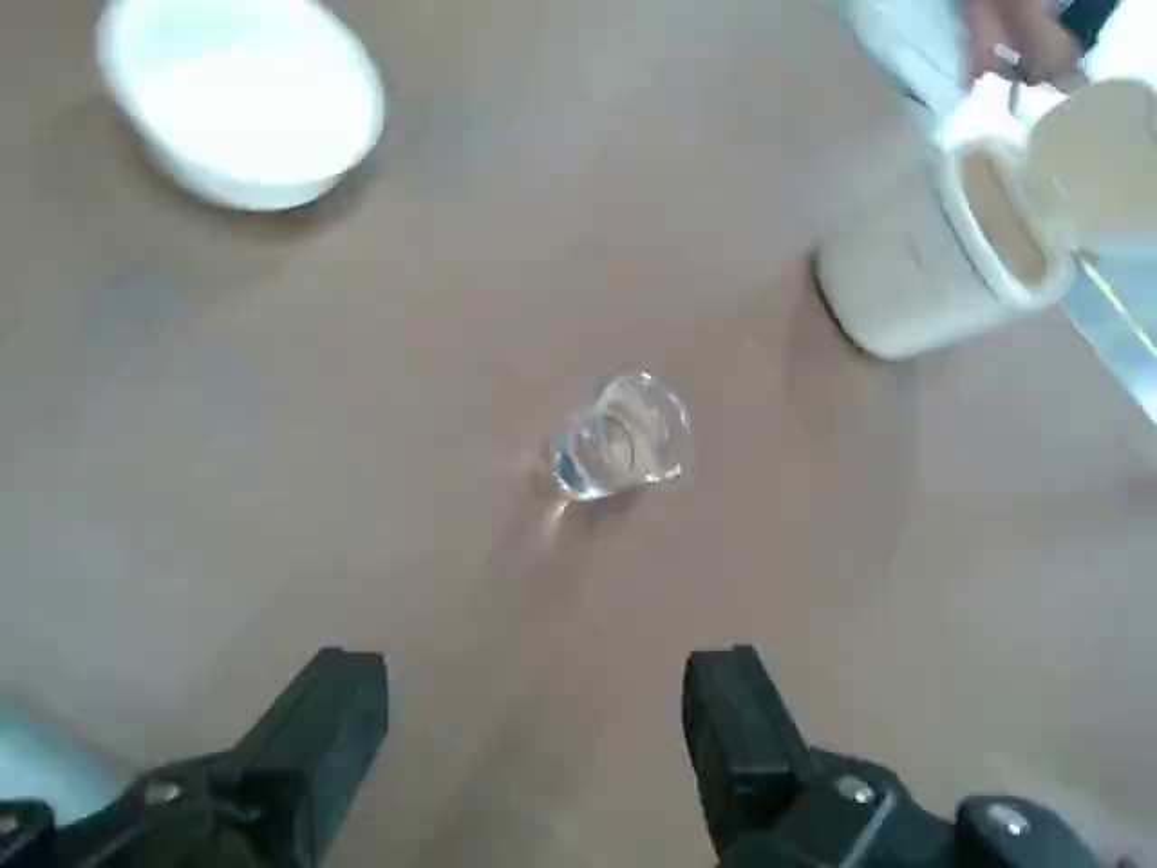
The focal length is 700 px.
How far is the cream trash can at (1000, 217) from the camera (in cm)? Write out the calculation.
Actual size ≈ 13.0 cm
Opposite edges: (968, 144), (1040, 308)
Size in the image = √((1040 − 968)² + (308 − 144)²) = 179 px
Depth = focal length × actual size ÷ size in the image = 700 × 13.0 ÷ 179 = 50.8 cm
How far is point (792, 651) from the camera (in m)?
0.466
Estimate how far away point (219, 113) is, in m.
0.361
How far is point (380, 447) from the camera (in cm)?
36.9
